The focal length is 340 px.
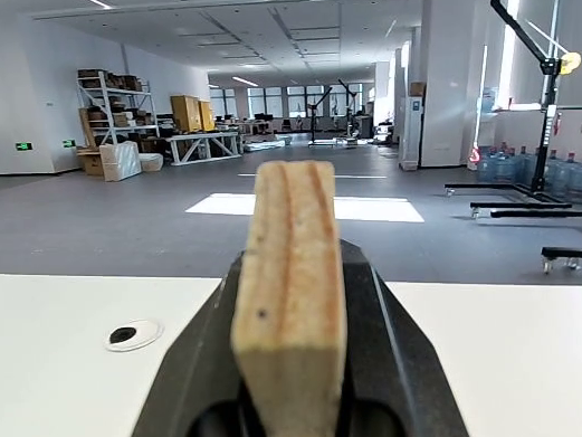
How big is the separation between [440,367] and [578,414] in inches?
11.80

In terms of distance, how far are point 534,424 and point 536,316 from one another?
6.45 inches

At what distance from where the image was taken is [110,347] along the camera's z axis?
35.2 centimetres

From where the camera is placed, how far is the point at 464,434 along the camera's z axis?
5.1 cm

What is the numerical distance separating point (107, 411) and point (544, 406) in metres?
0.349

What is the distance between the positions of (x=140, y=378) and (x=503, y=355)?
0.340m

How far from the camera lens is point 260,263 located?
0.065 metres

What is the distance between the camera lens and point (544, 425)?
0.801 ft

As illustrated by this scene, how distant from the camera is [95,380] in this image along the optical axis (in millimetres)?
307

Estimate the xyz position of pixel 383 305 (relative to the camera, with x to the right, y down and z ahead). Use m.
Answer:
(0.019, 0.018, 0.068)

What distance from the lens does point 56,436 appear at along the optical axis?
0.252 m

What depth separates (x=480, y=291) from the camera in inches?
16.95

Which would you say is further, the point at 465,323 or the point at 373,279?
the point at 465,323

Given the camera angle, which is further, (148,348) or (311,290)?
(148,348)

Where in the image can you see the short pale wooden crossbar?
[291, 267]

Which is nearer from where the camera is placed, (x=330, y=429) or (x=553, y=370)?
(x=330, y=429)

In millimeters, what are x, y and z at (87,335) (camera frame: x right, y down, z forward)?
(-222, 129, 371)

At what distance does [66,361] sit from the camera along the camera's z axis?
33.4cm
